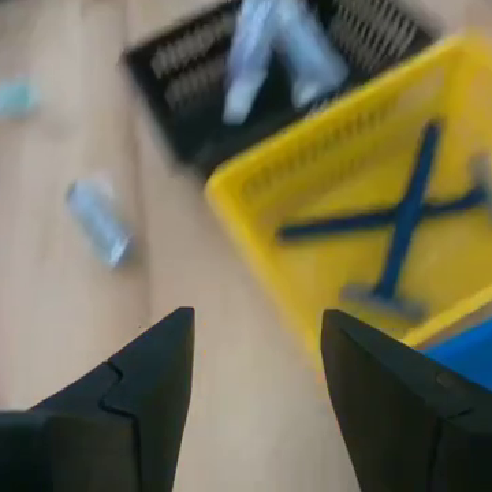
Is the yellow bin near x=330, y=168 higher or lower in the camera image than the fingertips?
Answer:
The yellow bin near x=330, y=168 is higher in the camera image.
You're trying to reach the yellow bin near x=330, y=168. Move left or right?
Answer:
Right, that's it.
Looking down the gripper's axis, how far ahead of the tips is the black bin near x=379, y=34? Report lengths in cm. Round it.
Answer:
About 20 cm, forward only.
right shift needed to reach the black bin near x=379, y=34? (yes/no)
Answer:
yes
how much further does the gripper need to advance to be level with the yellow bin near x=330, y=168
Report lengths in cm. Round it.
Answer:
Something like 15 cm.
